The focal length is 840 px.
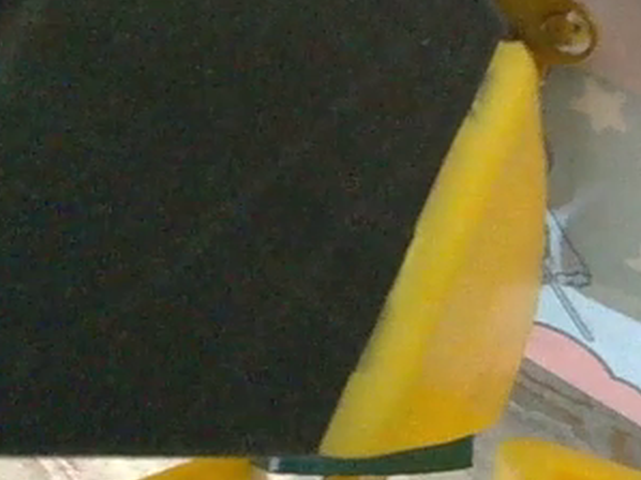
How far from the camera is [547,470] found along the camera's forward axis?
3.28 inches

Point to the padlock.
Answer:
(367, 461)

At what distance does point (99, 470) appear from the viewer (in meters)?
0.182

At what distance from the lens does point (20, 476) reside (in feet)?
0.611

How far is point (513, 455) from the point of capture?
3.43 inches

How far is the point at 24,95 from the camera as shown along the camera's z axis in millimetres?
42
